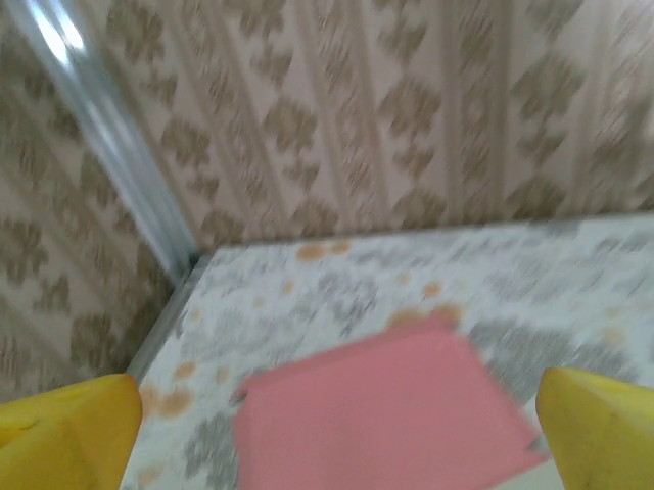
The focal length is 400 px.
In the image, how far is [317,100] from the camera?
0.453 m

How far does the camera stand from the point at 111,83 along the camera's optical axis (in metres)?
0.469

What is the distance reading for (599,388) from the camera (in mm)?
77

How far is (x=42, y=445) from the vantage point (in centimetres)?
6.5

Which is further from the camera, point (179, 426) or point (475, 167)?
point (475, 167)

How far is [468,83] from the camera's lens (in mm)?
418

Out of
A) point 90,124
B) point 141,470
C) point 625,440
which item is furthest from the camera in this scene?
point 90,124

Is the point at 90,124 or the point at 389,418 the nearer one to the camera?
the point at 389,418

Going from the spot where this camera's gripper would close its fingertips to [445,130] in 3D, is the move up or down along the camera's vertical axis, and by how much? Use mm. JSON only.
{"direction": "up", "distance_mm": 166}

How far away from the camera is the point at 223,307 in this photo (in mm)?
484

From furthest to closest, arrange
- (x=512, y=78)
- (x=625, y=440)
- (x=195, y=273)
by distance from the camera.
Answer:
(x=195, y=273) > (x=512, y=78) > (x=625, y=440)

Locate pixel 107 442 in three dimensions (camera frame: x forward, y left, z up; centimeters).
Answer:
(8.3, 4.7, -4.2)

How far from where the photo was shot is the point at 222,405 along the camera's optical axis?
375mm

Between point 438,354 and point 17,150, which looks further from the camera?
point 17,150

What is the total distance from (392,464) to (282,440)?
0.090 m

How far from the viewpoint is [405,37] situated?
0.401 meters

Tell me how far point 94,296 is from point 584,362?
51.3 centimetres

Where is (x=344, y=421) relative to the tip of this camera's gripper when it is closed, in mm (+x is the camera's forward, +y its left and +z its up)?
(222, -10, -105)

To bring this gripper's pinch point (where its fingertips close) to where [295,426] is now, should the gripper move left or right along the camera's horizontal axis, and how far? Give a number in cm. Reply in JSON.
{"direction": "left", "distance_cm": 3.0}

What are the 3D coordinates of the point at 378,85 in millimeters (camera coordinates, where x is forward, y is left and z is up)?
(433, -52, 175)

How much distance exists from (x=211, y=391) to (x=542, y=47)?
1.544 feet

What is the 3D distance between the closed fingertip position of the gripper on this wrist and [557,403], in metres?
0.048

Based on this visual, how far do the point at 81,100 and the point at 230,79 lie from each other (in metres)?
0.175

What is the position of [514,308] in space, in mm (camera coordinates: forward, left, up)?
(393, -183, -63)

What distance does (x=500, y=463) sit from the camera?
0.262 m

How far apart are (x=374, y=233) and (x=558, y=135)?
0.811 feet

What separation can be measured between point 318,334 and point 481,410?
0.589ft
